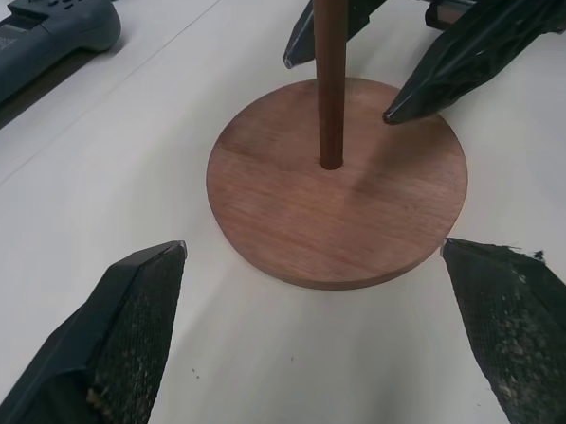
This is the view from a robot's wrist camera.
[request] From where this photo was taken, how far away is the spot at (x=124, y=297), in inches? Roughly is fine. Answer in JSON.
[reply] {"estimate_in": 3}
[request] Which one is more distant from the lens: the spot at (x=293, y=166) or the spot at (x=123, y=403)? Answer in JSON.
[reply] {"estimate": "spot at (x=293, y=166)"}
[request] The spot at (x=262, y=268) and the spot at (x=550, y=303): distance, in inches? Roughly is fine. Answer in JSON.
[reply] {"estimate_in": 5}
[request] the spot at (x=262, y=268) vs the spot at (x=550, y=303), which is further away
Answer in JSON.
[reply] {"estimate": "spot at (x=262, y=268)"}
[request] Range to the spot at (x=371, y=374), in inches? Roughly is fine. Answer in JSON.
[reply] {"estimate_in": 6}
[request] The spot at (x=292, y=114) is how far from the camera, in inches? Roughly is fine. Answer in JSON.
[reply] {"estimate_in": 9}
[request] need distance the spot at (x=124, y=297) to the spot at (x=371, y=374)
Give it in inches. Roughly is fine. Answer in JSON.
[reply] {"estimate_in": 5}
